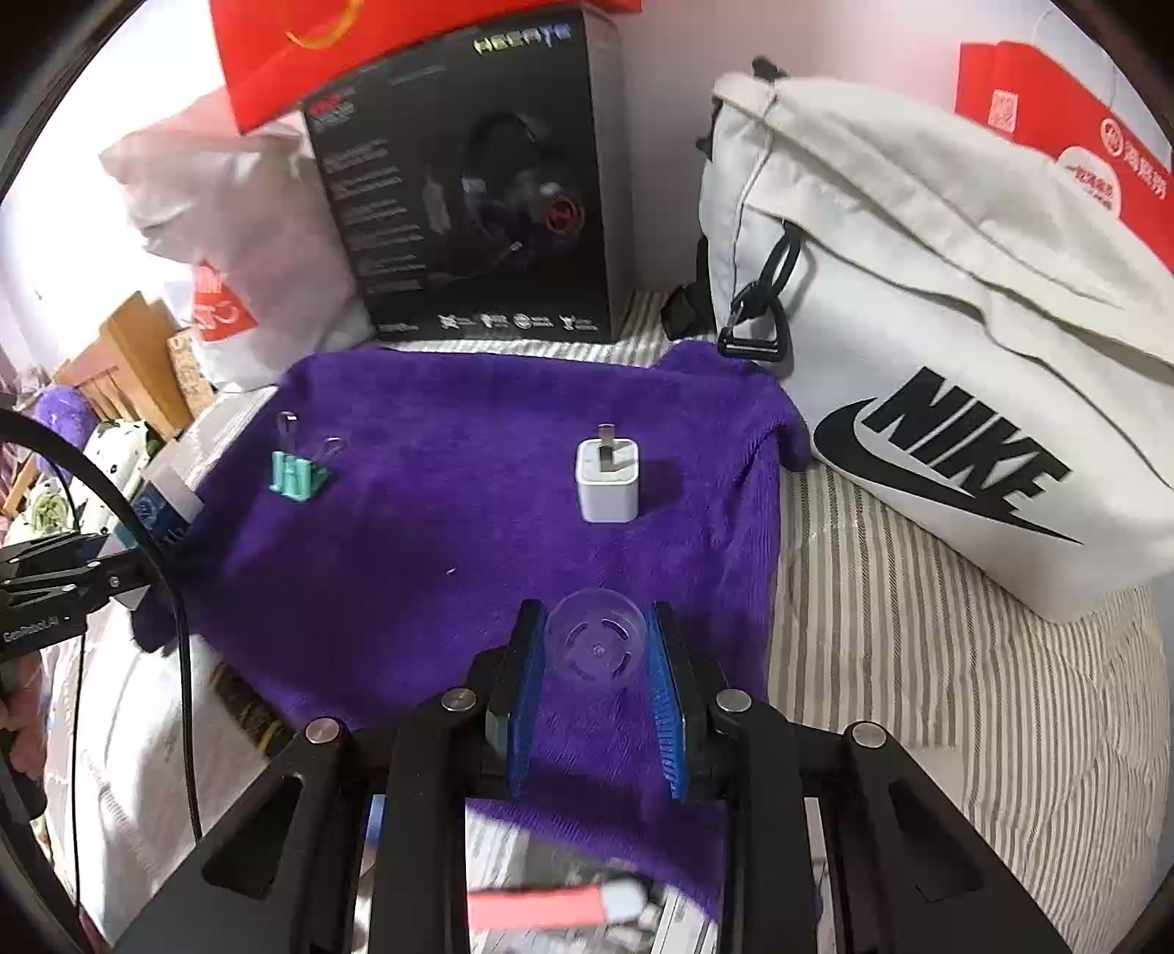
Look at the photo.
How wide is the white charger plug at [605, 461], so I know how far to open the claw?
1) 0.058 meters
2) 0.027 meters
2
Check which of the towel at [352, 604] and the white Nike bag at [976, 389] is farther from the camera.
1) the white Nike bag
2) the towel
2
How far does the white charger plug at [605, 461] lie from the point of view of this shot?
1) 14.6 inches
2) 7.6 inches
2
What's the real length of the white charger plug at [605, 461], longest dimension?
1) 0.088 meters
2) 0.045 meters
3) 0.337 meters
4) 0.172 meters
2
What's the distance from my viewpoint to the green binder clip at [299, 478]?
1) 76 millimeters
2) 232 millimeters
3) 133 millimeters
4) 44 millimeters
2
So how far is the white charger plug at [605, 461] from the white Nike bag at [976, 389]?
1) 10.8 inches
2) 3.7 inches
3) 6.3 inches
3
